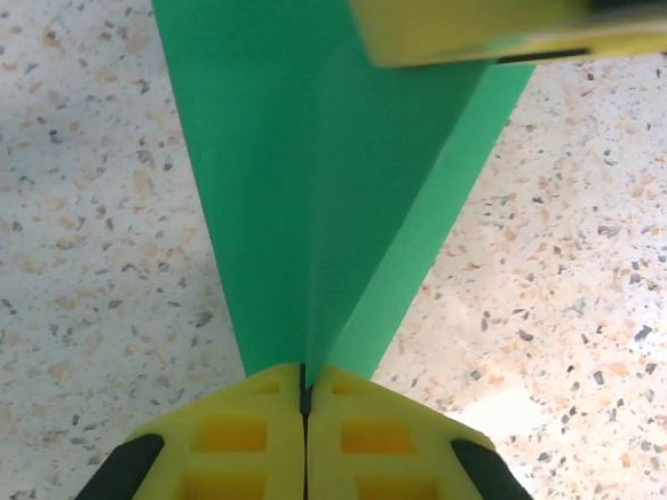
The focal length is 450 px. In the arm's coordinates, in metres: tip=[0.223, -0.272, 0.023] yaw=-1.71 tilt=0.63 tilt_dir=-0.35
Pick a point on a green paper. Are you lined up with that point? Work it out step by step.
Green paper: at (338, 165)
Spot straight below the gripper: (298, 375)
Gap right in the picture ≈ 0.007 m
Gap up in the picture ≈ 0.049 m
Picture right, in the arm's axes = (cos(yaw), sin(yaw)) = (cos(-1.71), sin(-1.71)) = (-0.139, -0.990)
Picture up, in the arm's axes = (-sin(yaw), cos(yaw)) = (0.990, -0.139)
Move = gap right × picture right + gap up × picture up = 0.007 × (-0.139, -0.990) + 0.049 × (0.990, -0.139) = (0.048, -0.014) m
Target = tip + move = (0.223, -0.272) + (0.048, -0.014) = (0.271, -0.286) m
Distance to move = √(0.048² + (-0.014)²) = 0.050 m
Lined up (within 0.02 m)? 0.050 ≥ 0.02, so no
